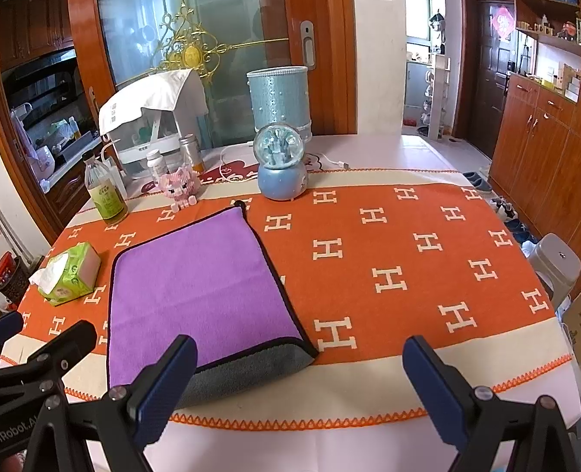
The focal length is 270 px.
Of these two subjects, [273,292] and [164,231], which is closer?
[273,292]

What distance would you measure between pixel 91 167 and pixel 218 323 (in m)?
0.485

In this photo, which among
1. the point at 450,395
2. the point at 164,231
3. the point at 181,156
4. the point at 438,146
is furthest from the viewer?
the point at 438,146

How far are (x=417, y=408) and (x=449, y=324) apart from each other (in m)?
0.125

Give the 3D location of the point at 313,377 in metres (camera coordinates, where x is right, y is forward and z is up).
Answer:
(0.026, 0.269, -0.161)

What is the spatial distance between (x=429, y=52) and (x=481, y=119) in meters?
0.979

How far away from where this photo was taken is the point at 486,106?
6.827ft

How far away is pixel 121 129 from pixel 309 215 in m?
0.645

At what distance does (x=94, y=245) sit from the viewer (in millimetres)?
515

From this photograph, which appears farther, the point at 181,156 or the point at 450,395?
the point at 181,156

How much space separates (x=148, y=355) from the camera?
0.974 ft

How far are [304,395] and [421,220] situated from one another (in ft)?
1.205

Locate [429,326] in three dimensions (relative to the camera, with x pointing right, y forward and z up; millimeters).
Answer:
(182, 295, -115)

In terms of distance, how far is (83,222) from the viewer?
0.612 metres

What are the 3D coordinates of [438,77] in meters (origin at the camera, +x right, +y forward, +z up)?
(1.608, 2.225, 1.832)

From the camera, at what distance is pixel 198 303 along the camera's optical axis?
0.359m

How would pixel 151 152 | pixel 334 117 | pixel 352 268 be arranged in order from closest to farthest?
pixel 352 268, pixel 151 152, pixel 334 117

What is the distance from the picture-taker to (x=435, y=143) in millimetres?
2508

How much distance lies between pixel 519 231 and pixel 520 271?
5.025 feet

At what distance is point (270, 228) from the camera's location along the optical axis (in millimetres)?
474

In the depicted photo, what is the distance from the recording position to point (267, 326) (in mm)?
322

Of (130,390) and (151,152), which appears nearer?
(130,390)

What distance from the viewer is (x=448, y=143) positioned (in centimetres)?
251.9
